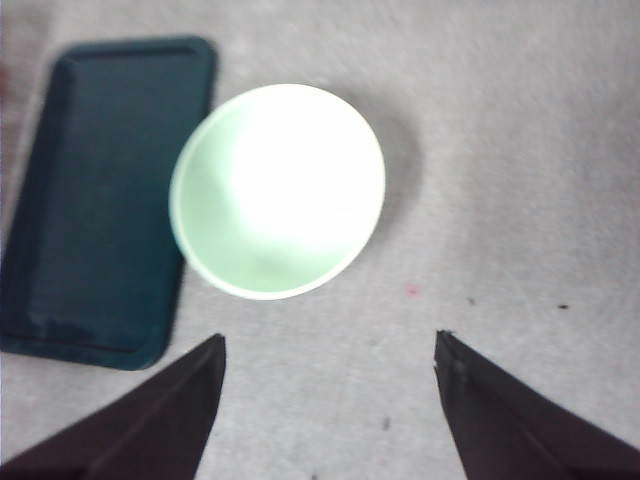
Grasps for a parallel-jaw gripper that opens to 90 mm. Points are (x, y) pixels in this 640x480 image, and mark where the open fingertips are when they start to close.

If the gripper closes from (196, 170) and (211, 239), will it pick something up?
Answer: No

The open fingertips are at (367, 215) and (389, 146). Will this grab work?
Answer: No

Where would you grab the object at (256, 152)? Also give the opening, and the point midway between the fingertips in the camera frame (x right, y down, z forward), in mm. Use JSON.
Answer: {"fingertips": [[206, 285], [245, 244]], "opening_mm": 38, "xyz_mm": [-69, 18, 306]}

